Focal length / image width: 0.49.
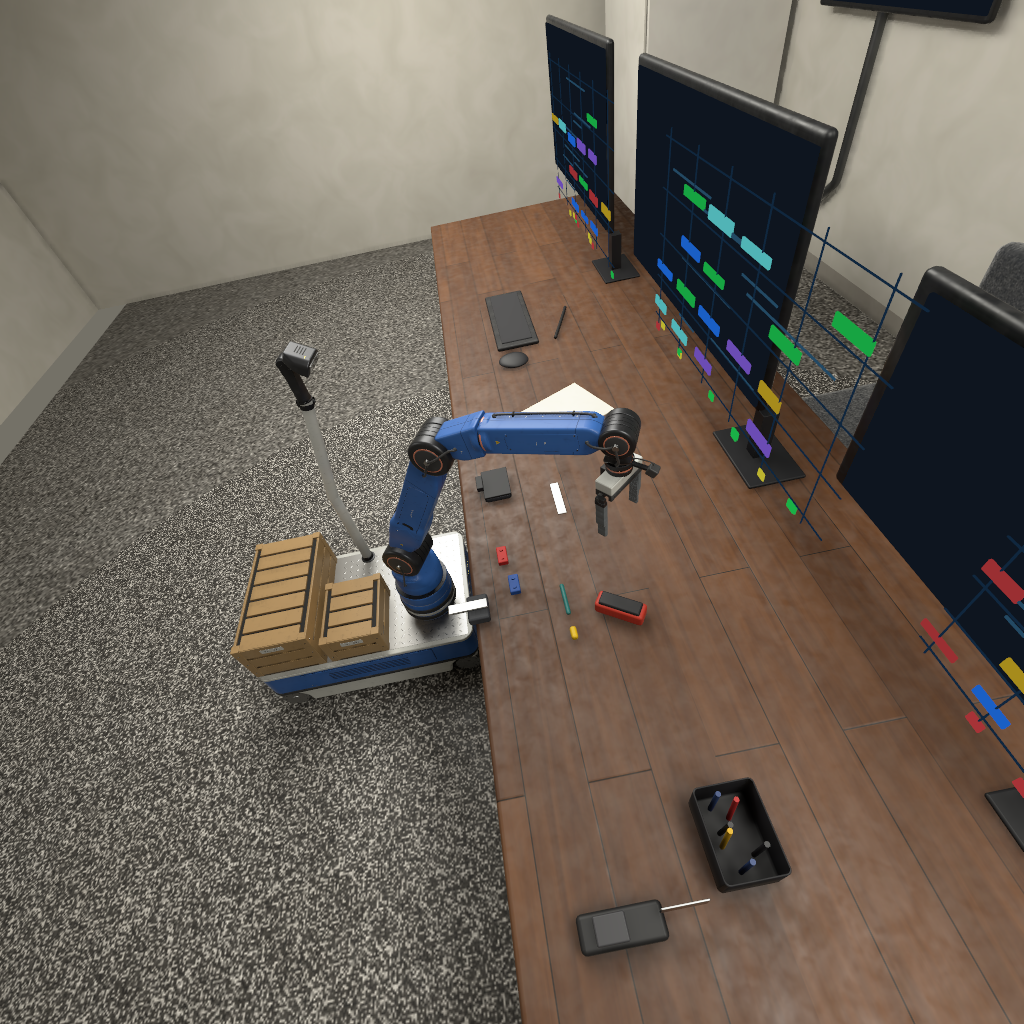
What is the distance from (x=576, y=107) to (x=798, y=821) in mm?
3092

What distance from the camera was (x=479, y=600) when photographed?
1.434 metres

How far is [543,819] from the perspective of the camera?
43.17 inches

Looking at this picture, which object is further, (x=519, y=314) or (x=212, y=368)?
(x=212, y=368)

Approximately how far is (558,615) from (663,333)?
144.3 centimetres

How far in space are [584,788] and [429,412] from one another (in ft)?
8.735

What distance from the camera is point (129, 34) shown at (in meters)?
4.033

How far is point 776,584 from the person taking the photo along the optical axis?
137.9 centimetres

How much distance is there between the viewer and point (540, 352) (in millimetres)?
2294

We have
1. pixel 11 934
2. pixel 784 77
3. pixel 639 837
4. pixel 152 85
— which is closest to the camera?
pixel 639 837

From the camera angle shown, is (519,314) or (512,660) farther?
(519,314)

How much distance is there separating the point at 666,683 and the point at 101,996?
6.521 ft

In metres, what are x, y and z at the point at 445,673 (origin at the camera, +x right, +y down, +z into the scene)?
(-0.274, 0.665, 2.151)

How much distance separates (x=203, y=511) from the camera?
3053mm

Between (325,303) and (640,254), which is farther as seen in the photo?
(325,303)

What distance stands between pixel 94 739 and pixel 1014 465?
3068 millimetres

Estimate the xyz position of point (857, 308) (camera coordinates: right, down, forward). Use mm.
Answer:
(2282, -1344, 3452)

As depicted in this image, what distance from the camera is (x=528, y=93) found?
4655mm

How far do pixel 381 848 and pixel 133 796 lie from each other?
3.408 ft

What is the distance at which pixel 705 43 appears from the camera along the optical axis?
3481 mm

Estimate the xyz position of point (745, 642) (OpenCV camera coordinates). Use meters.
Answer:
(0.575, 0.321, 1.287)

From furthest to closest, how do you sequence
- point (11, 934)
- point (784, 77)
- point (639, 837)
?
point (784, 77), point (11, 934), point (639, 837)

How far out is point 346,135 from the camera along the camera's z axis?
4682 mm
